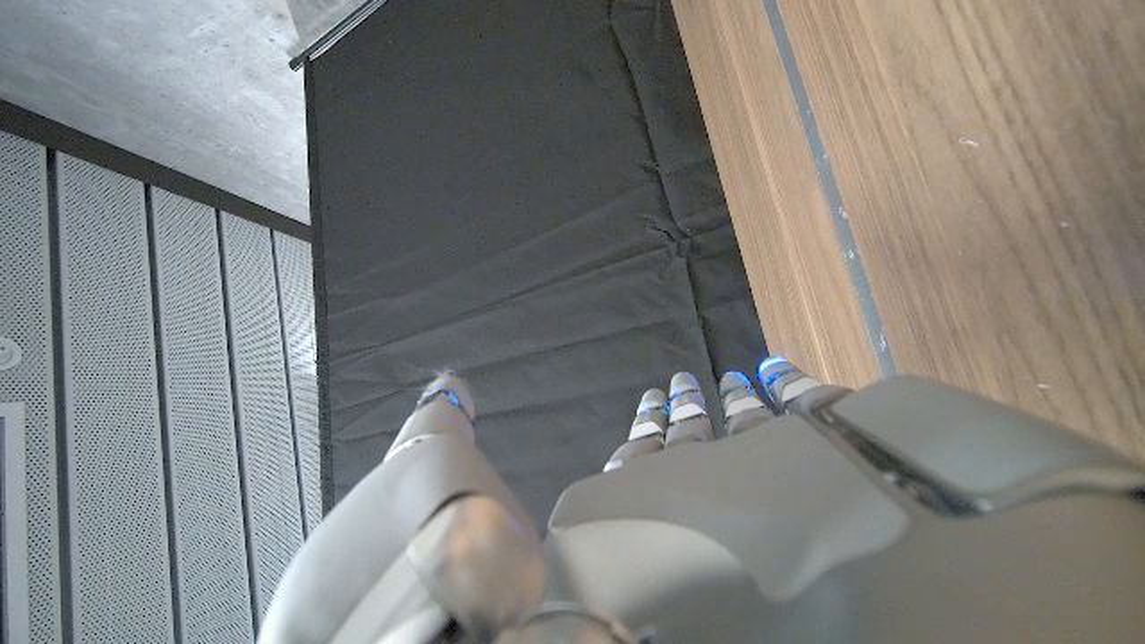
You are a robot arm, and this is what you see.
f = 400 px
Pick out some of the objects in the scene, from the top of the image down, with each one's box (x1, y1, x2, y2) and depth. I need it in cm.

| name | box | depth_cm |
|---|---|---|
| brown wooden panel | [673, 0, 878, 386] | 32.5 |
| black fabric curtain | [308, 0, 766, 528] | 72.6 |

